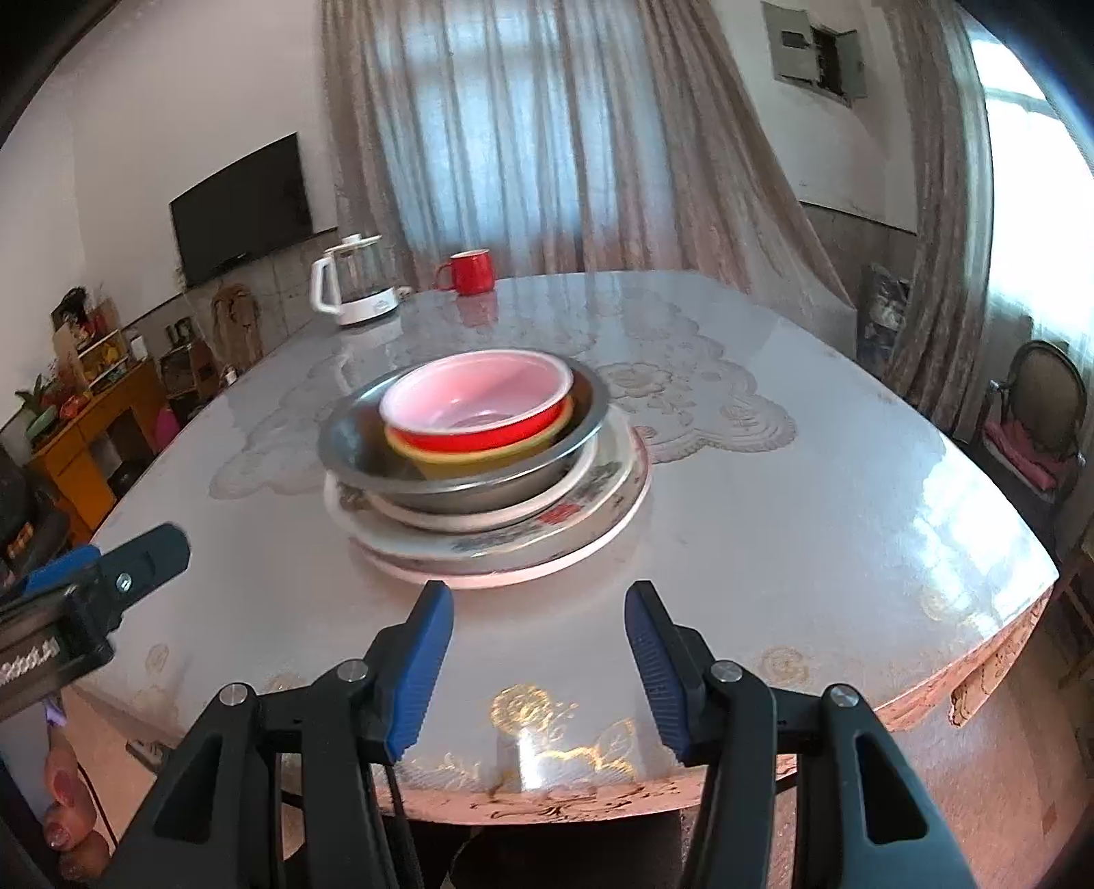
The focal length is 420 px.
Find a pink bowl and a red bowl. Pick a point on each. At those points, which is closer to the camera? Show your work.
Pink bowl: pixel (469, 393), depth: about 29.7 cm
Red bowl: pixel (453, 442), depth: about 21.2 cm
Depths: 21.2 < 29.7
Answer: red bowl
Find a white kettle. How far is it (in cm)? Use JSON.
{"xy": [351, 279], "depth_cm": 68.7}
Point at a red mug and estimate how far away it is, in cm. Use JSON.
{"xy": [472, 269], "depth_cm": 76.2}
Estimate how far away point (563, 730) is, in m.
0.154
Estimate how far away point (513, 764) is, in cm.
14.2
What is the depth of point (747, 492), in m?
0.261
